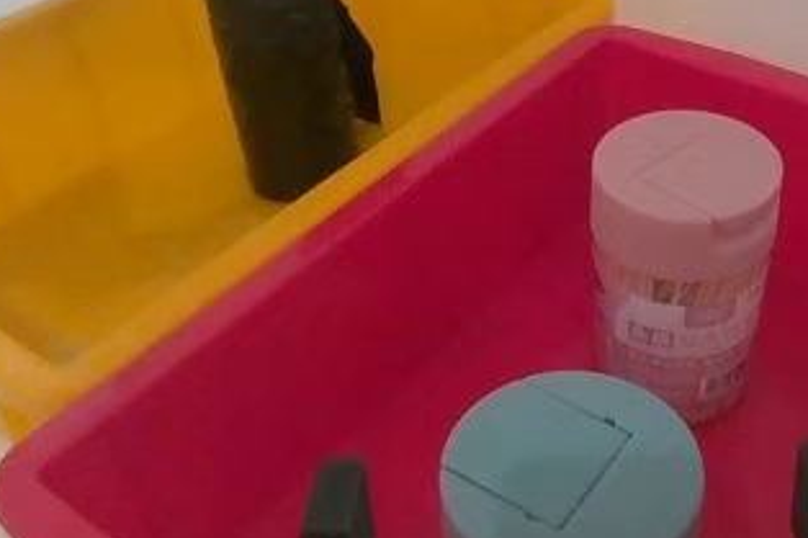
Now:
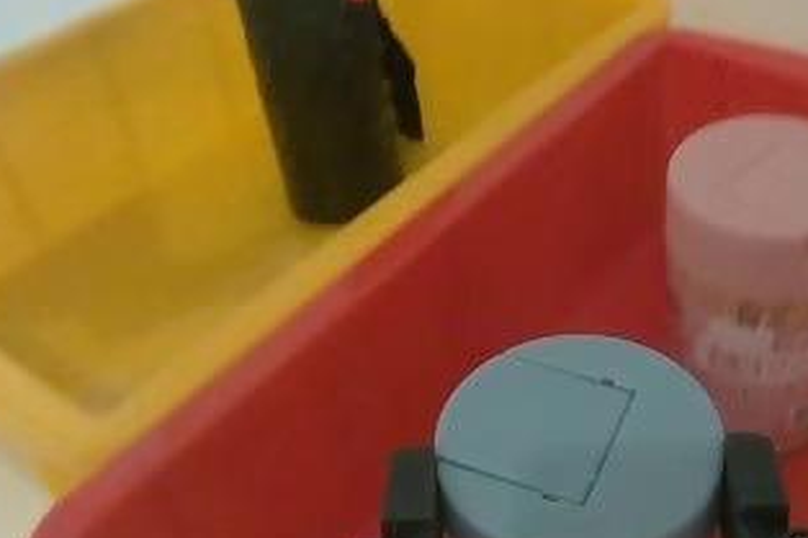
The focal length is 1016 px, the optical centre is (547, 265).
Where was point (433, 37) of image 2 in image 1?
[392, 25]
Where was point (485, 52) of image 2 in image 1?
[440, 41]
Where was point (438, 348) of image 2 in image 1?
[379, 316]
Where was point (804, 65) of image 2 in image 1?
[730, 64]
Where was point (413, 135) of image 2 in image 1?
[369, 118]
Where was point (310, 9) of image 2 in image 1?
out of view
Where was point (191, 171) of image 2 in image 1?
[156, 146]
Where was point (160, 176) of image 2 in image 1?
[126, 150]
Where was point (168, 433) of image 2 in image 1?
[122, 382]
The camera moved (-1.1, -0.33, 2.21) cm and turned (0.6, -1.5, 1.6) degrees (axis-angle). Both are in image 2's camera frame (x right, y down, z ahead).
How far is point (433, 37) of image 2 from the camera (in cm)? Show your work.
In image 1: (392, 25)
Lens distortion: small
Corrected for the turn = (392, 25) rotated by (-0.6, 1.5, -1.6) degrees = (413, 41)
Shift in x = 413 − 433 = -20 px
Pixels from centre = 413 − 547 = -134 px
Depth = (focal length × move right − pixels from centre × move ahead) / shift = (1016 × (-1.1) − (-134) × 2.21) / (-20) = (-1117.6 − (-296.14)) / (-20) = -821.46 / (-20) = 41.1 cm
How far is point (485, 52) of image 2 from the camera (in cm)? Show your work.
In image 1: (440, 41)
Lens distortion: small
Corrected for the turn = (440, 41) rotated by (-0.6, 1.5, -1.6) degrees = (461, 55)
Shift in x = 461 − 485 = -24 px
Pixels from centre = 461 − 547 = -86 px
Depth = (focal length × move right − pixels from centre × move ahead) / shift = (1016 × (-1.1) − (-86) × 2.21) / (-24) = (-1117.6 − (-190.06)) / (-24) = -927.54 / (-24) = 38.6 cm
